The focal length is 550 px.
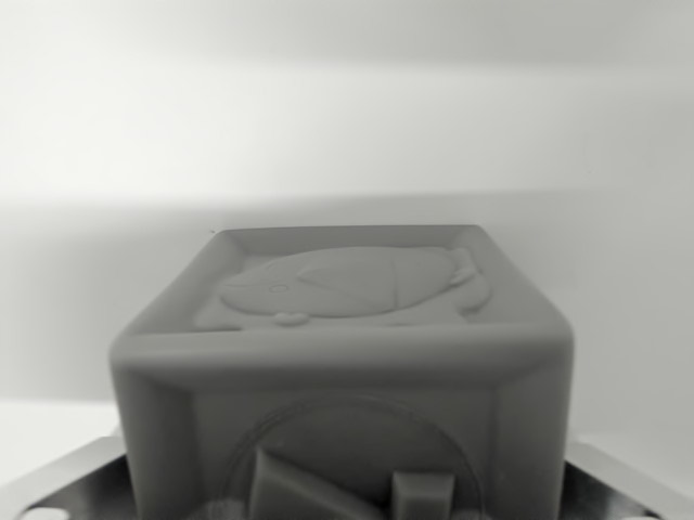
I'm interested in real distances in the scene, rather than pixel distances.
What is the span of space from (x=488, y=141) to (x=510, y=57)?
15 mm

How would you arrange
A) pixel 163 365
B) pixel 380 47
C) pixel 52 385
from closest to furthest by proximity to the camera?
pixel 163 365 < pixel 380 47 < pixel 52 385

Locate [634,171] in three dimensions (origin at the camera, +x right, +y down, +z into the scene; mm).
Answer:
(55, -18, 108)

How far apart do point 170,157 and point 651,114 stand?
93 mm

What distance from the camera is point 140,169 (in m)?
0.110

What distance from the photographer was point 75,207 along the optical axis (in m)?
0.112

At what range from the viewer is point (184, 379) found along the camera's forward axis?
0.069m

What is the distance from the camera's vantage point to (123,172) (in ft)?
0.361

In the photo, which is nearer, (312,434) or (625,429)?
(312,434)

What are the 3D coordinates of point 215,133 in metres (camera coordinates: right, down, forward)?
(-0.027, -0.025, 0.108)

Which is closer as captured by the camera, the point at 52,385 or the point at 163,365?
the point at 163,365

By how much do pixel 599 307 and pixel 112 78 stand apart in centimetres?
10.8

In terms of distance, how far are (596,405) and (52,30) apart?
0.441 ft

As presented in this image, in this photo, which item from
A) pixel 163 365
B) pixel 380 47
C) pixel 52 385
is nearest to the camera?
pixel 163 365

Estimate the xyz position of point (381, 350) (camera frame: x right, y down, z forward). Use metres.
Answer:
(0.003, 0.011, 0.069)

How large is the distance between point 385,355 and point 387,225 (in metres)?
0.047

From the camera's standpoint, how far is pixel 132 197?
0.111 m

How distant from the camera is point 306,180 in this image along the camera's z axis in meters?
0.110

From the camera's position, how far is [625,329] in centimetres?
11.7

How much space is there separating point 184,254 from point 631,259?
0.302 feet

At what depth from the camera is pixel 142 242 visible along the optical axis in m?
0.114

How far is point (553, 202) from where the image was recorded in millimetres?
110

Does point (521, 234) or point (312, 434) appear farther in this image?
point (521, 234)
